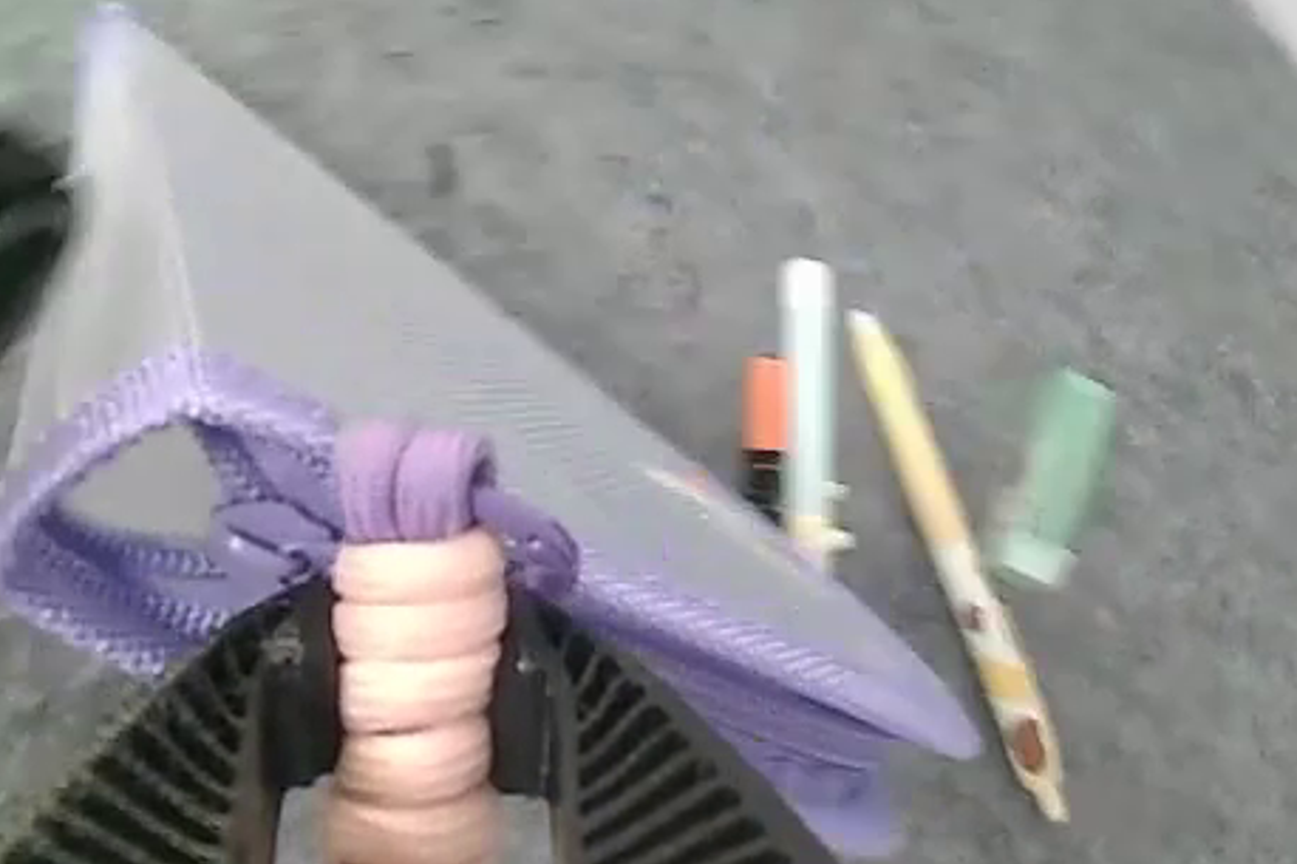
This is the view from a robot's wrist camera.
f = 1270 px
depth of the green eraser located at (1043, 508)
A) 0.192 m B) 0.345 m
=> B
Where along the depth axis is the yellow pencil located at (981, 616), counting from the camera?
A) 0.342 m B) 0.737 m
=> A
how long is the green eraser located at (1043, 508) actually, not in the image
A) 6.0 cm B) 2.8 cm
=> A
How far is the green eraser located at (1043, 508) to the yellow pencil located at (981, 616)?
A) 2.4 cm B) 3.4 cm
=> B
